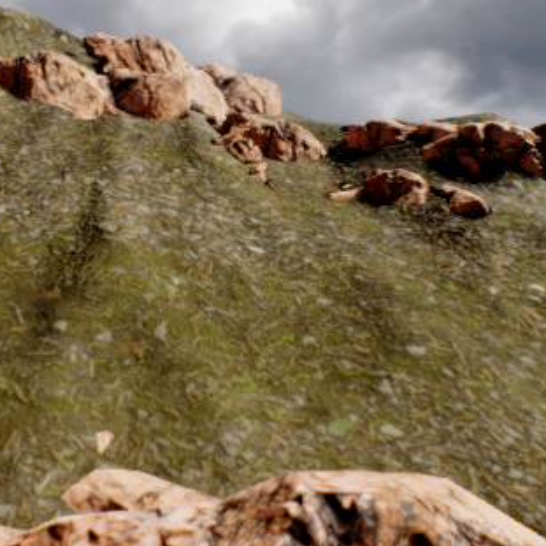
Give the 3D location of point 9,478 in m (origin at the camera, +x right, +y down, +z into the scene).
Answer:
(-10.99, 8.30, 23.94)

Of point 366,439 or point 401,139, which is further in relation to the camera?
point 401,139

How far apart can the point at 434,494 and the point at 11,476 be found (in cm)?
1638

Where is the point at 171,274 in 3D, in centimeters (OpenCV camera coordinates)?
(-712, -7, 3874)

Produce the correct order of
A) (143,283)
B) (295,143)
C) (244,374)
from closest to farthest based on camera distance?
(244,374) < (143,283) < (295,143)

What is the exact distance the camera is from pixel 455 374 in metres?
34.2

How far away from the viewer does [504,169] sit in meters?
59.3

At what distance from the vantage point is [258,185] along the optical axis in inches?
2225

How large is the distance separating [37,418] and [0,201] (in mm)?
23495

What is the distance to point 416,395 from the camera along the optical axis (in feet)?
107

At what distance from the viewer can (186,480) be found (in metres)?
25.8

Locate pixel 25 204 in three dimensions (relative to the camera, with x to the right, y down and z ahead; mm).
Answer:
(-20308, -5600, 43593)

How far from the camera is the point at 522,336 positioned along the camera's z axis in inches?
1567

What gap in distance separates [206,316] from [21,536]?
18740 mm

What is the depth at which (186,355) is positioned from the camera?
3247 cm

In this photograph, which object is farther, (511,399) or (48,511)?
(511,399)

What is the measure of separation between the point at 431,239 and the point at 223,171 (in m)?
20.3

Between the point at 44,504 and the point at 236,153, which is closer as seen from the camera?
the point at 44,504

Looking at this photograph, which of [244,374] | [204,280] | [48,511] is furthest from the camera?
[204,280]

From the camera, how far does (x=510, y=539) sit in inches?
763

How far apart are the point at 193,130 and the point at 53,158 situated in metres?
18.0

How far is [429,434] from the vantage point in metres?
30.1

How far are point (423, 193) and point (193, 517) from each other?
43684 millimetres
